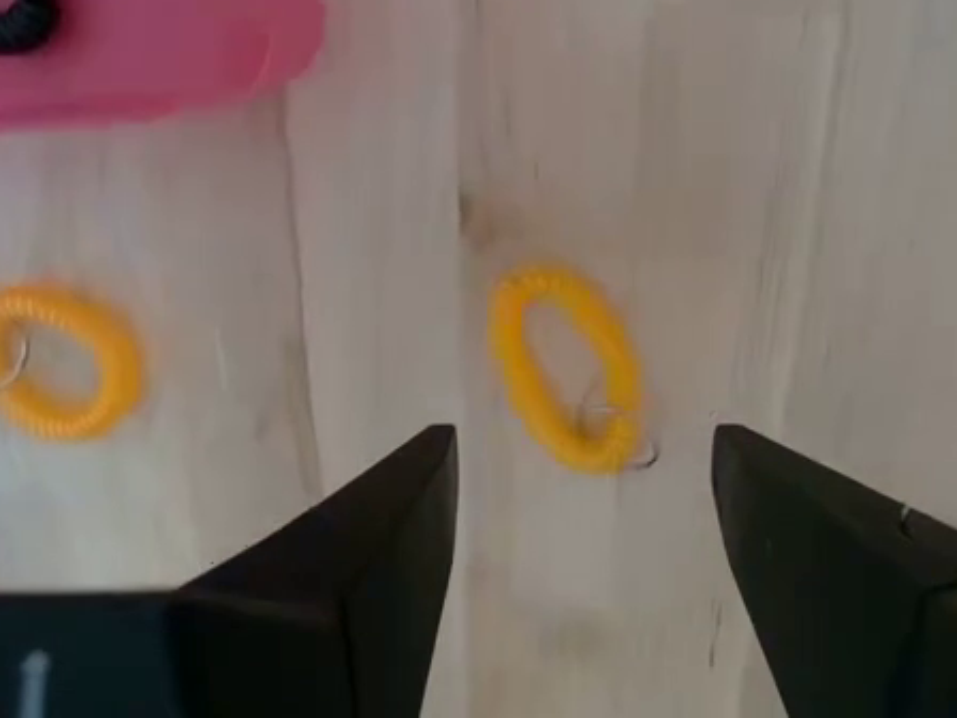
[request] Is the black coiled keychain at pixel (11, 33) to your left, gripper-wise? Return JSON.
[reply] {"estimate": true}
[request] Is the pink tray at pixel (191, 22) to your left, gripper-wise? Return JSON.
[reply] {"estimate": true}
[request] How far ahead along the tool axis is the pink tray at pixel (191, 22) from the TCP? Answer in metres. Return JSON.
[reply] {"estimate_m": 0.101}
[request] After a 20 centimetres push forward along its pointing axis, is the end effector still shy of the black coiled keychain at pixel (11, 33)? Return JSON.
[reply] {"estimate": false}
